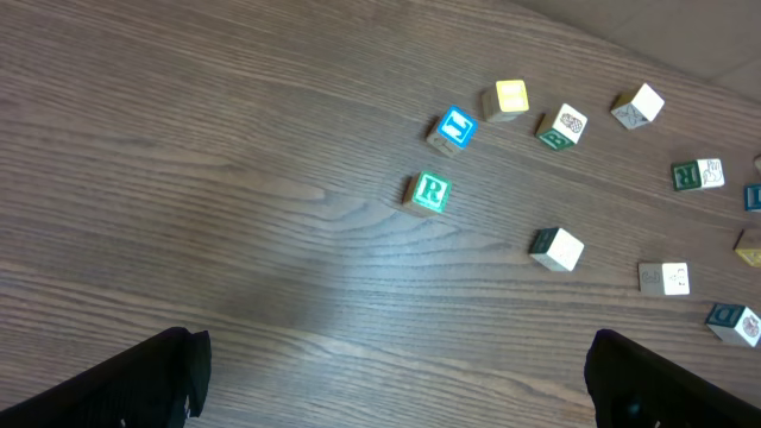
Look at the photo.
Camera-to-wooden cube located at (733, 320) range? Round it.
40 cm
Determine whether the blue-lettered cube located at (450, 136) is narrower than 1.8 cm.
no
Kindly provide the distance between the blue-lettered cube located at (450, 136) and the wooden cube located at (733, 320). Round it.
36 cm
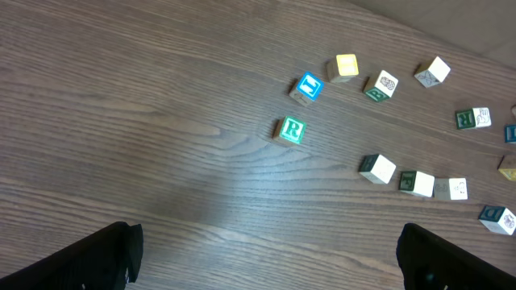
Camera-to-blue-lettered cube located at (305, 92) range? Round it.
34 cm
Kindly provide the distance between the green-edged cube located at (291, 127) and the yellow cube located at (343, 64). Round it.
12 cm
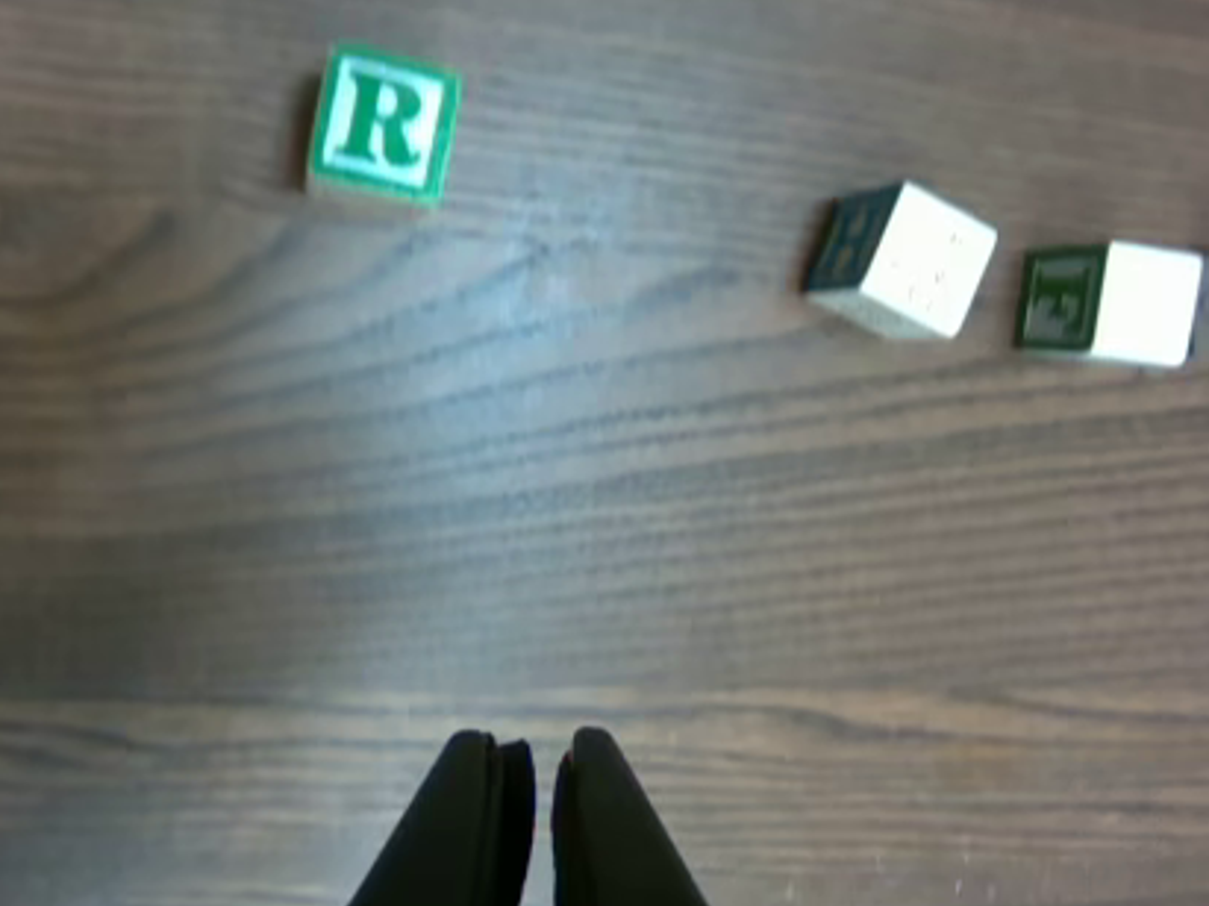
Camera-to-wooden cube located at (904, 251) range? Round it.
24 cm
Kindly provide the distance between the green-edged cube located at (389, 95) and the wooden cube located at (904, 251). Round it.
13 cm
